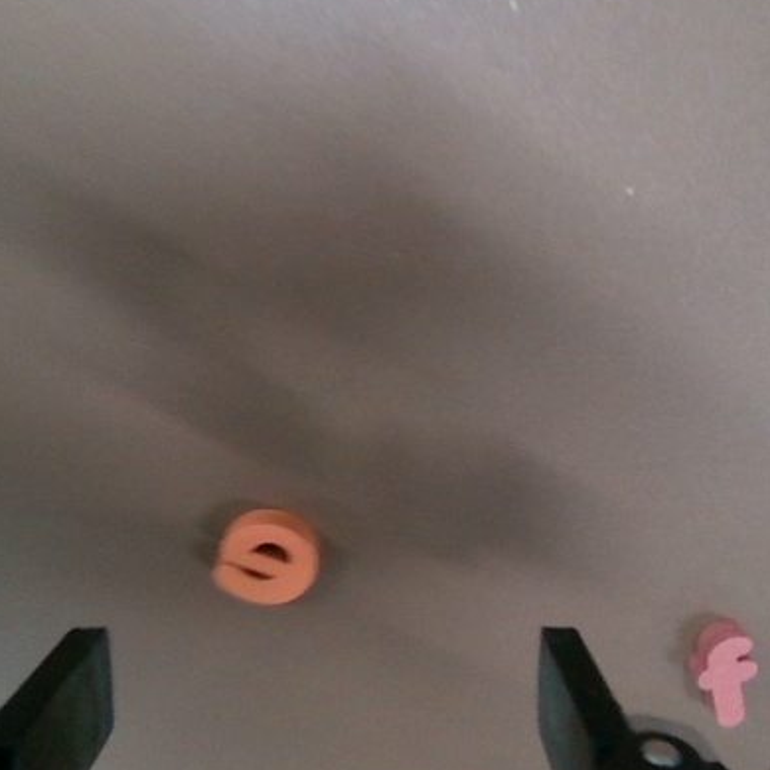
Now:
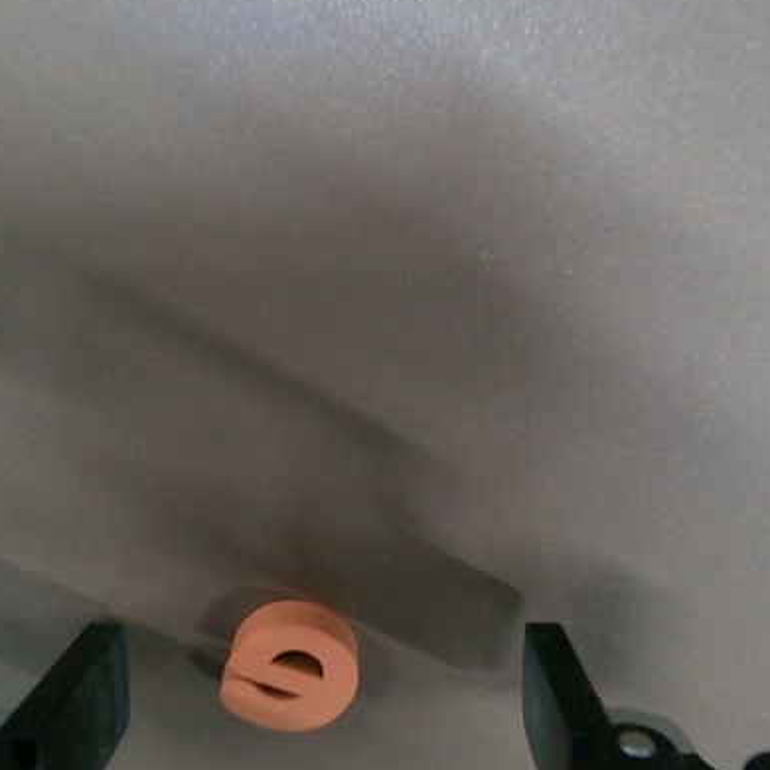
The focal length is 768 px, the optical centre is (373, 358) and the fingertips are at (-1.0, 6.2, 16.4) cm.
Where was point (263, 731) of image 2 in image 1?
[245, 602]
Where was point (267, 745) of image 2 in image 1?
[249, 611]
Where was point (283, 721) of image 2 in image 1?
[261, 596]
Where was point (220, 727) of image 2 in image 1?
[209, 596]
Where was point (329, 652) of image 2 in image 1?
[297, 546]
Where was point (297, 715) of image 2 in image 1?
[272, 591]
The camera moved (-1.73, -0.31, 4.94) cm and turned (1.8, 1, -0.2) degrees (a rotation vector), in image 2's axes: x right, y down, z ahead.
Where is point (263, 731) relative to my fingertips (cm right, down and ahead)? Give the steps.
In image 1: (245, 602)
Lens distortion: small
Without the rotation = (245, 602) rotated by (-1.8, -1, 0.2) degrees = (229, 629)
Disparity in y = 629 - 731 = -102 px
Pixels from centre = 629 - 358 = 271 px
Depth = (focal length · move down - pixels from centre · move ahead) / disparity = (768 · (-0.31) - 271 · 4.94) / (-102) = (-238.08 - 1338.74) / (-102) = -1576.82 / (-102) = 15.5 cm
Right of the camera = (x - centre x) · depth / focal length = (263 - 373) · 15.5 / 768 = -2.2 cm
Down from the camera = (y - centre y) · depth / focal length = (731 - 358) · 15.5 / 768 = 7.5 cm
From the fingertips = (right, down, depth) - fingertips = (-2.2, 7.5, 15.5) - (-1.0, 6.2, 16.4) = (-1.2, 1.3, -0.9) cm
If I closed now, would that point be between the fingertips? maybe
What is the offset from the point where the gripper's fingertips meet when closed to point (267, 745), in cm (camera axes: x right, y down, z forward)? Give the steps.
In image 1: (249, 611)
Lens distortion: small
Without the rotation = (249, 611) rotated by (-1.8, -1, 0.2) degrees = (233, 638)
Disparity in y = 638 - 745 = -107 px
Pixels from centre = 638 - 358 = 280 px
Depth = (focal length · move down - pixels from centre · move ahead) / disparity = (768 · (-0.31) - 280 · 4.94) / (-107) = (-238.08 - 1383.2) / (-107) = -1621.28 / (-107) = 15.2 cm
Right of the camera = (x - centre x) · depth / focal length = (267 - 373) · 15.2 / 768 = -2.1 cm
Down from the camera = (y - centre y) · depth / focal length = (745 - 358) · 15.2 / 768 = 7.7 cm
From the fingertips = (right, down, depth) - fingertips = (-2.1, 7.7, 15.2) - (-1.0, 6.2, 16.4) = (-1.1, 1.5, -1.2) cm
If I closed now, would that point be between the fingertips? maybe
